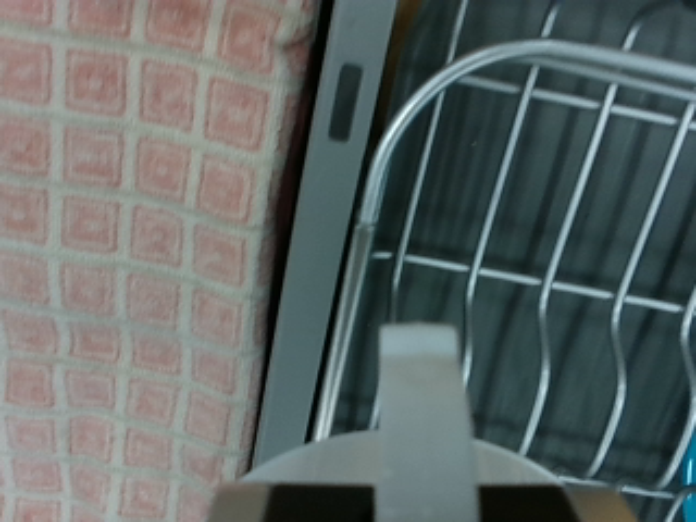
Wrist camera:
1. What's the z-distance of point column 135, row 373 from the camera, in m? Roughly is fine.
That's 0.24 meters.
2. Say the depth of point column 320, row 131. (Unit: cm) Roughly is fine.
It's 18 centimeters away.
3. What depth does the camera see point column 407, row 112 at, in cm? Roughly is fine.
Around 18 centimeters.
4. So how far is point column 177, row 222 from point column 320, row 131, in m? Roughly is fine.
Close to 0.06 meters.
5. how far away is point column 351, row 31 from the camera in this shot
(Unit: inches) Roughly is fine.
The camera is 7 inches from point column 351, row 31.
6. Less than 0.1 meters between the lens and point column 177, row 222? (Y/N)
N.
